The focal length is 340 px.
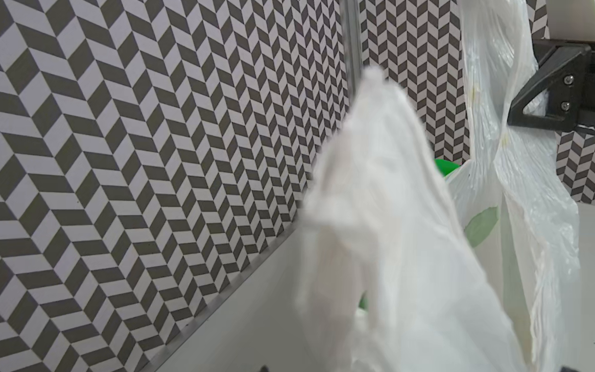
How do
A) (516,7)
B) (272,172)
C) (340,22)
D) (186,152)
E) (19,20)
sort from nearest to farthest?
(516,7)
(19,20)
(186,152)
(272,172)
(340,22)

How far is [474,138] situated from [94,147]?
403 mm

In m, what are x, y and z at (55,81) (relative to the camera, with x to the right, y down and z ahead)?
(-0.220, -0.094, 0.414)

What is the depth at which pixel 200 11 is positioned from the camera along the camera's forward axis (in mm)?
513

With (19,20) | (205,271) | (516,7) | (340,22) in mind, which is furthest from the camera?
(340,22)

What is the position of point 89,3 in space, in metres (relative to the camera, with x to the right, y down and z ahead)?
(-0.197, -0.171, 0.422)

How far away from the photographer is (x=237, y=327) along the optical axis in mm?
552

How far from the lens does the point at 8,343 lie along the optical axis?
428 millimetres

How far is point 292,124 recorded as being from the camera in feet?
2.291

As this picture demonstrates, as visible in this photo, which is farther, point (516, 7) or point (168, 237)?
point (168, 237)

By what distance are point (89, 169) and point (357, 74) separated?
0.579 meters

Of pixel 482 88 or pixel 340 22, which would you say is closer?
pixel 482 88

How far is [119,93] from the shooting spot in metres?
0.458

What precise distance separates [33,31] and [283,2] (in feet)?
1.162

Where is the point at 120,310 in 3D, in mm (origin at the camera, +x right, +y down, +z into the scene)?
(-206, 145, 507)

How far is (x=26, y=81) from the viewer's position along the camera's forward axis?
1.307 feet

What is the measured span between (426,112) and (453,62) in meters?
0.130

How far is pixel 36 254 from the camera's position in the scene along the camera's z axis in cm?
43.0

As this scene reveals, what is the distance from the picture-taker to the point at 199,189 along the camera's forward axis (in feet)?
1.841

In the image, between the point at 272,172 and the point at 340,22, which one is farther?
the point at 340,22

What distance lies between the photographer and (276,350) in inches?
19.75

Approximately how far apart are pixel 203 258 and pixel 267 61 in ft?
1.043

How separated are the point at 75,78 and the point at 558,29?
46.9 centimetres
